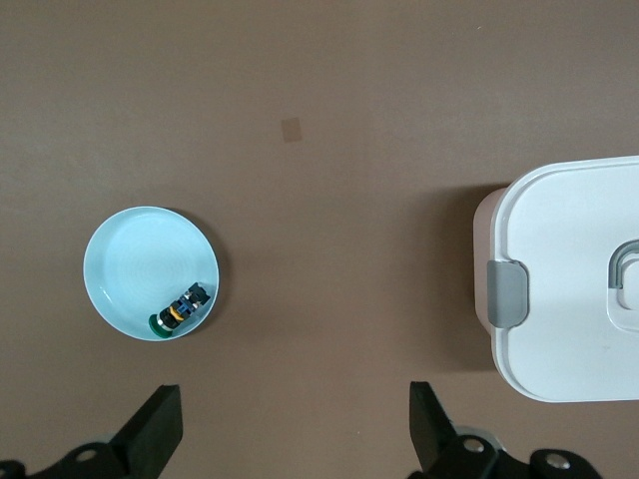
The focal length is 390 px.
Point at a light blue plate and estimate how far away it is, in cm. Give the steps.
Position in the image: (147, 253)
Edge pixels: (84, 273), (218, 273)
Size in pixels = 218 − 84 = 134 px
Actual size ≈ 18.6 cm
Depth = focal length × actual size ÷ size in pixels = 390 × 18.6 ÷ 134 = 54.1 cm
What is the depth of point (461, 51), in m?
0.479
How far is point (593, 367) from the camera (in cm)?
37.1
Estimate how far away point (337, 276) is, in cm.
52.7
